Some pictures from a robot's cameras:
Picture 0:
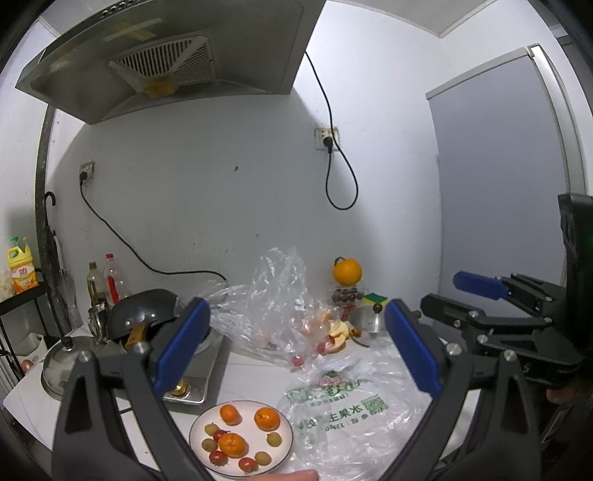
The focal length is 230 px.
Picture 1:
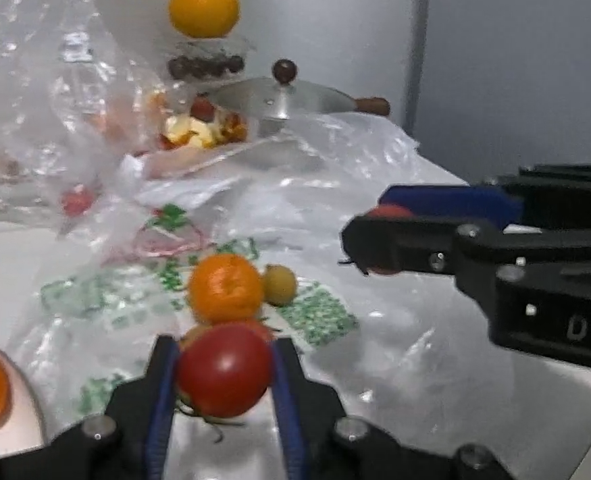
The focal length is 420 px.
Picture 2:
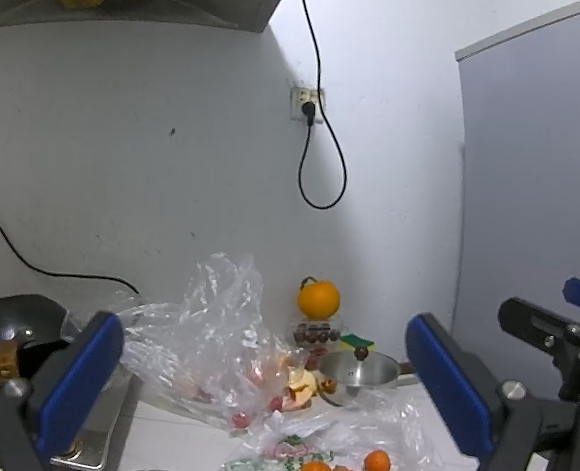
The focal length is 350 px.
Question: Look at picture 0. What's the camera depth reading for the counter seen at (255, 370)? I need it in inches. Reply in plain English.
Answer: Depth: 19.2 inches.

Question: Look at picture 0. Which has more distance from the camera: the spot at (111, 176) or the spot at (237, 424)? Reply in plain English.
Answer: The spot at (111, 176) is further away.

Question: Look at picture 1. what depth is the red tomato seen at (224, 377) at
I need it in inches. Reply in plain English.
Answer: That's 4.0 inches.

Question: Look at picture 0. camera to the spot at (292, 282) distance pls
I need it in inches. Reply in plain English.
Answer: 21.2 inches, roughly.

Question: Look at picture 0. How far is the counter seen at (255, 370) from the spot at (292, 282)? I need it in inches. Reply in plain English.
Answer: Approximately 9.6 inches.

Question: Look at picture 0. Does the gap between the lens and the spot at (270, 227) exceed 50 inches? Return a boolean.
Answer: False

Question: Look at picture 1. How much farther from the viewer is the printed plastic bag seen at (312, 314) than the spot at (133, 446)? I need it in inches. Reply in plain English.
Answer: Depth difference is 7.7 inches.

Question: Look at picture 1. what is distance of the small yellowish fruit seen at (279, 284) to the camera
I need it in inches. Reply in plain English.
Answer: About 10.2 inches.

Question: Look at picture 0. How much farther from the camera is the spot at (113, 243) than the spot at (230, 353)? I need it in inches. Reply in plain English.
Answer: Around 4.5 inches, I think.

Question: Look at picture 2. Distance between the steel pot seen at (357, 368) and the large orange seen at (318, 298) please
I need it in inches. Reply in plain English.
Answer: Just about 7.4 inches.

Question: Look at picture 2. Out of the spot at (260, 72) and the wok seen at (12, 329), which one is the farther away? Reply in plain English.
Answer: The spot at (260, 72), I'd say.

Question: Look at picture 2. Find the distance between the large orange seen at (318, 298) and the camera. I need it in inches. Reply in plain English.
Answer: It's roughly 29.4 inches from the lens.

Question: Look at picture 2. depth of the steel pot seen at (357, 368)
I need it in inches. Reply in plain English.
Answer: The steel pot seen at (357, 368) sits about 24.2 inches away.

